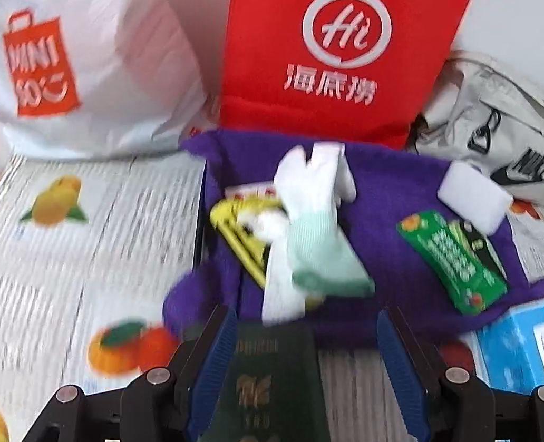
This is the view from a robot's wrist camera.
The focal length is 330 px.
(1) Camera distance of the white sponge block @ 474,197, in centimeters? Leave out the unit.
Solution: 30.2
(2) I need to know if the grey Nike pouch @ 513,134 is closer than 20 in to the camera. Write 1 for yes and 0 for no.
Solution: 1
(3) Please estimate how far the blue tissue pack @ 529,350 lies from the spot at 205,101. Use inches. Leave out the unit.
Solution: 16.1
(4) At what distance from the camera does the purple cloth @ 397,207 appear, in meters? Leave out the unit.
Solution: 0.338
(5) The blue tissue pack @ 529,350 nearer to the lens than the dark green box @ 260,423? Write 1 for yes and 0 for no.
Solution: 0
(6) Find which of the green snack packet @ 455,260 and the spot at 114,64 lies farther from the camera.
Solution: green snack packet @ 455,260
